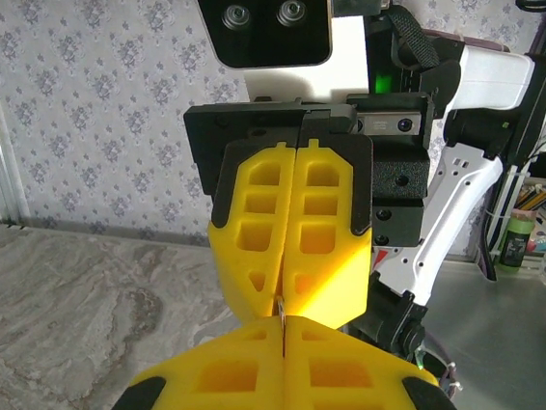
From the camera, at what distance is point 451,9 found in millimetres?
592

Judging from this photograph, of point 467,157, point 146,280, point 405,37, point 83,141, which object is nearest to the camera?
point 405,37

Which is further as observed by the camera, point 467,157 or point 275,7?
point 467,157

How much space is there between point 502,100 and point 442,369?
0.374 m

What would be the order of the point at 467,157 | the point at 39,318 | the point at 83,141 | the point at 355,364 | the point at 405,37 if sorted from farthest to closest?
the point at 83,141
the point at 39,318
the point at 467,157
the point at 405,37
the point at 355,364

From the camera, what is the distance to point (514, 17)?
0.588m

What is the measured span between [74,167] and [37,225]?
196mm

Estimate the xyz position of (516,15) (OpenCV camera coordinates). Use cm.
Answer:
(38.8, -30.1, 58.6)

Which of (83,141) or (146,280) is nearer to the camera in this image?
(146,280)

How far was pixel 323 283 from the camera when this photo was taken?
0.342ft

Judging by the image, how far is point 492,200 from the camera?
71.4 cm

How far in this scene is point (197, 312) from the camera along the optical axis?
2.005ft

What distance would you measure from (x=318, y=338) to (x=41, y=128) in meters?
0.868

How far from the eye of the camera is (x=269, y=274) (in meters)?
0.107

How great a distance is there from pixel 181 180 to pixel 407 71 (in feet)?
2.045

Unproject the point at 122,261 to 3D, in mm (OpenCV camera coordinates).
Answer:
(-284, 107, 714)

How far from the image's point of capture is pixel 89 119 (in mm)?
755

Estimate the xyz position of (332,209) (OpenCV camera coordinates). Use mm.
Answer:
(19, 2, 120)

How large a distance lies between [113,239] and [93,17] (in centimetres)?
42.1

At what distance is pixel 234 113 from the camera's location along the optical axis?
15.0 cm

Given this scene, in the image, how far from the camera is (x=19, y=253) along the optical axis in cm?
72.1

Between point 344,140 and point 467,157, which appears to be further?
point 467,157

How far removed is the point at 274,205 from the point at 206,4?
68mm
